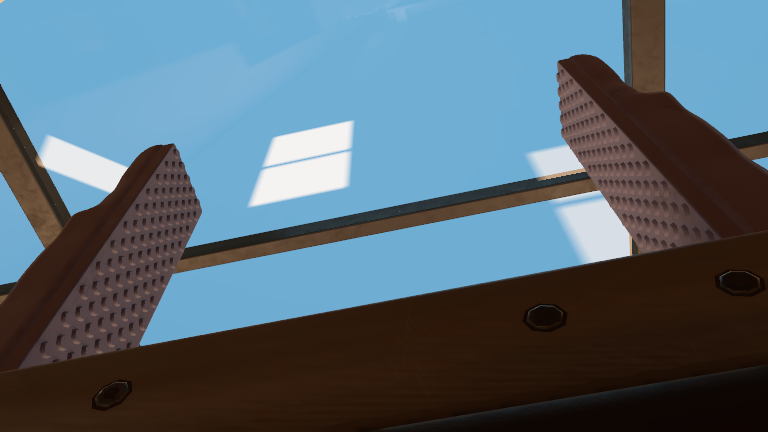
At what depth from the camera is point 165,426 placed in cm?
6.7

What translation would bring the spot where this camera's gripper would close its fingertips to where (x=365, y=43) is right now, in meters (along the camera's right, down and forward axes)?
(-0.037, -0.361, 1.211)

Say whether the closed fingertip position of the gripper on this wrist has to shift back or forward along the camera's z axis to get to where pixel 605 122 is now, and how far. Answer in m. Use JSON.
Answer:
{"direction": "back", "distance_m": 0.046}

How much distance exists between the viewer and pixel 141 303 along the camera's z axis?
0.146 meters

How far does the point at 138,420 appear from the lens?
68 mm

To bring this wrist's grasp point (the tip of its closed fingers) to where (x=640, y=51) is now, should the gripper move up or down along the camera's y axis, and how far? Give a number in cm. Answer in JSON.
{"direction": "up", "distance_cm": 31.8}

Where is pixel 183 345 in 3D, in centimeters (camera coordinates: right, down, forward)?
(-2.5, 1.6, 7.8)

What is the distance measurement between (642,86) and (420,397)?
4.641ft

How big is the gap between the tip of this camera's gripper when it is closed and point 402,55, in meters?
1.272

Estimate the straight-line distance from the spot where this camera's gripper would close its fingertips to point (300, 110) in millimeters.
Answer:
1318

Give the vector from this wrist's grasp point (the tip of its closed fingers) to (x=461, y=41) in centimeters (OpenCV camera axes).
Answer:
(17.7, -36.6, 121.2)

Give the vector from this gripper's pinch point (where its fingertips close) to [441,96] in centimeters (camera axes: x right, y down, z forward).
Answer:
(13.8, -25.5, 127.4)

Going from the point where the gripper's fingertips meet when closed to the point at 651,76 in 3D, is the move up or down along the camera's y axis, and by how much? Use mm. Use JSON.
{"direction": "up", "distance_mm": 272}

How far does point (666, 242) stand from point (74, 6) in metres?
1.496

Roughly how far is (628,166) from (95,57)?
1.492 meters

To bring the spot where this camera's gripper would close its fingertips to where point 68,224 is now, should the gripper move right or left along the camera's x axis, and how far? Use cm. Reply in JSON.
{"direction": "left", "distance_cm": 6.9}

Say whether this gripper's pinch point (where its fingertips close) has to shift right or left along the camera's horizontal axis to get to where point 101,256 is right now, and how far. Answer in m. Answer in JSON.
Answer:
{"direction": "left", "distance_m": 0.056}

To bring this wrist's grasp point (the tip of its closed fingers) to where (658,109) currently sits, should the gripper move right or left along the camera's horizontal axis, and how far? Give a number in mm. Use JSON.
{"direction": "right", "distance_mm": 62}

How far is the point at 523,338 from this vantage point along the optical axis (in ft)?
0.219

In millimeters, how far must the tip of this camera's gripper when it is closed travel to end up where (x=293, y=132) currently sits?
1340
